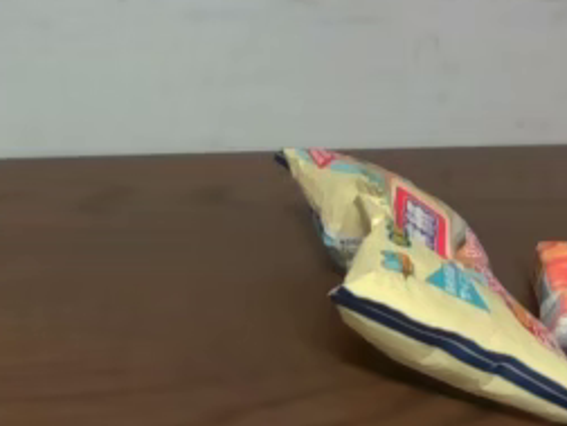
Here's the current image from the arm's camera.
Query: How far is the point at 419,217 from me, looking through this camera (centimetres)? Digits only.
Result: 41.6
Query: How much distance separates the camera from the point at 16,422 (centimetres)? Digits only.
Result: 31.9
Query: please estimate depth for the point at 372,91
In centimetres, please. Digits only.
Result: 63.6
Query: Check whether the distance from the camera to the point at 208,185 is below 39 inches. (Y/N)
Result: Y.
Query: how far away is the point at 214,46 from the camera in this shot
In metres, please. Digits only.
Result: 0.584
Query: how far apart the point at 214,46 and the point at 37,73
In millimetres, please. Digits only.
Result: 141
